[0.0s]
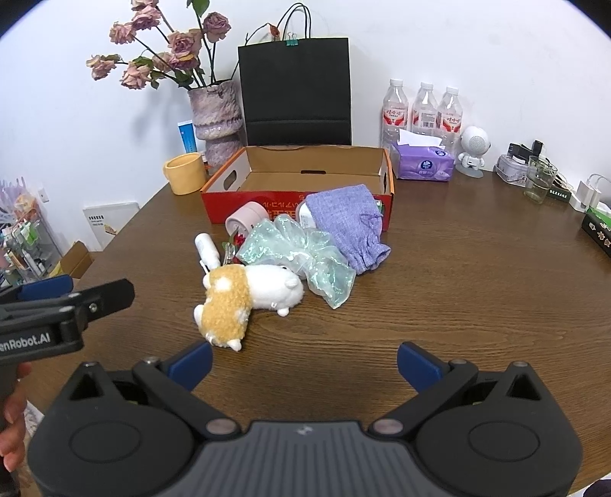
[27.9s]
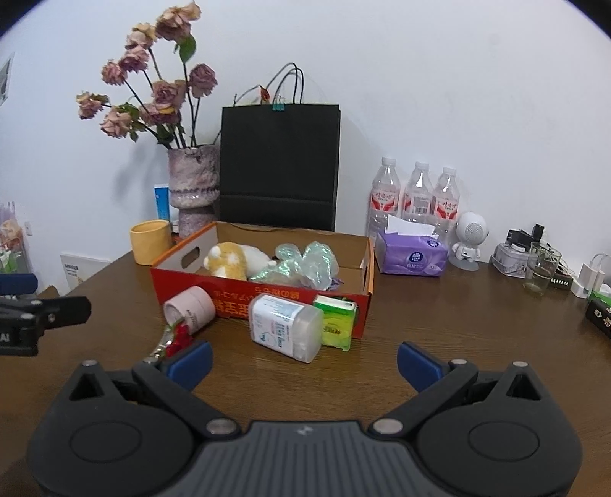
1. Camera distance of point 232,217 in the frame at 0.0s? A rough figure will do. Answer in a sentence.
Point 232,217 in the frame at 0.0s sits about 43cm away.
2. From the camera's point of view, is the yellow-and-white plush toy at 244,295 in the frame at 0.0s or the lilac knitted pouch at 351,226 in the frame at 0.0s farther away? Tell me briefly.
Looks like the lilac knitted pouch.
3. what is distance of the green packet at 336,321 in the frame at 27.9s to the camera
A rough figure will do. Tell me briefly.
Roughly 34cm from the viewpoint.
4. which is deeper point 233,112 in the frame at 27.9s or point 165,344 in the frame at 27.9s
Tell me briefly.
Probably point 233,112 in the frame at 27.9s.
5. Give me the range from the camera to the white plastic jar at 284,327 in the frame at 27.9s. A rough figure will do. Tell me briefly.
Close to 32cm.
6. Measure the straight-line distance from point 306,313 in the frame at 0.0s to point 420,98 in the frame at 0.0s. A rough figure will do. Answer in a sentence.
I get 61cm.
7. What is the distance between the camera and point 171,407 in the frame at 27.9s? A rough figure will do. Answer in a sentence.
Its depth is about 6cm.
